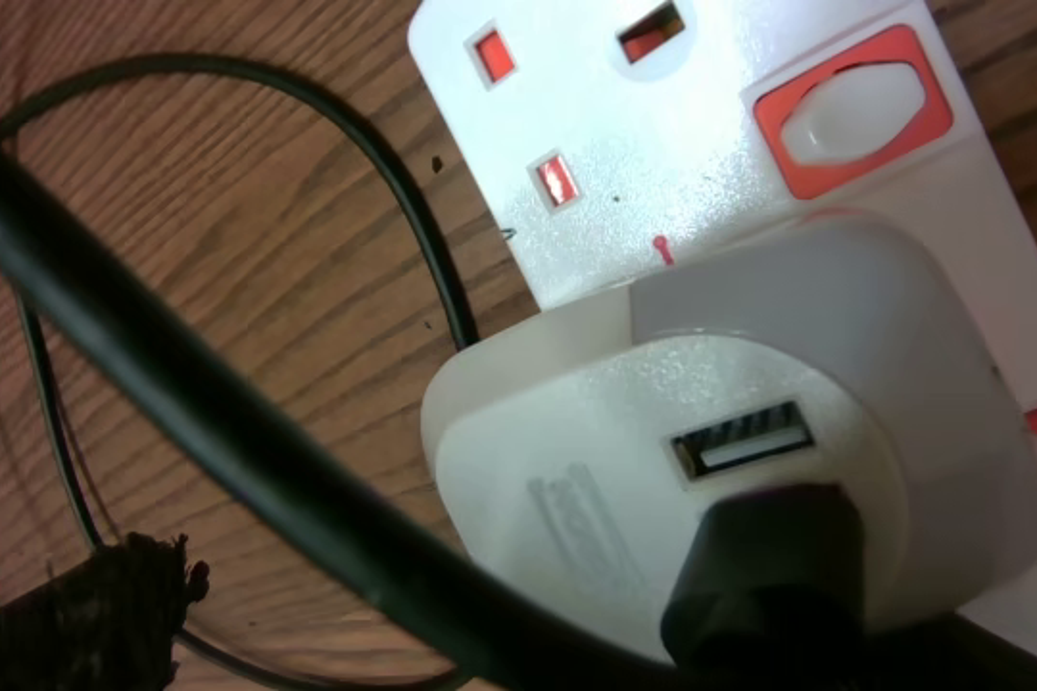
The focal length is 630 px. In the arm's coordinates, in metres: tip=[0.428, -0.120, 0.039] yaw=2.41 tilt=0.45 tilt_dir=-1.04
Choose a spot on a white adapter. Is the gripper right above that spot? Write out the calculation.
White adapter: pixel (782, 365)
Spot straight below the gripper: (582, 441)
Offset right in the image ≈ 0.036 m
Offset up in the image ≈ 0.041 m
Image right, in the arm's axes = (cos(yaw), sin(yaw)) = (cos(2.41), sin(2.41)) = (-0.744, 0.668)
Image up, in the arm's axes = (-sin(yaw), cos(yaw)) = (-0.668, -0.744)
Move = offset right × image right + offset up × image up = 0.036 × (-0.744, 0.668) + 0.041 × (-0.668, -0.744) = (-0.054, -0.006) m
Target = tip + move = (0.428, -0.120) + (-0.054, -0.006) = (0.374, -0.126) m
Length of the move = √((-0.054)² + (-0.006)²) = 0.054 m
Lined up (within 0.02 m)? 0.054 ≥ 0.02, so no
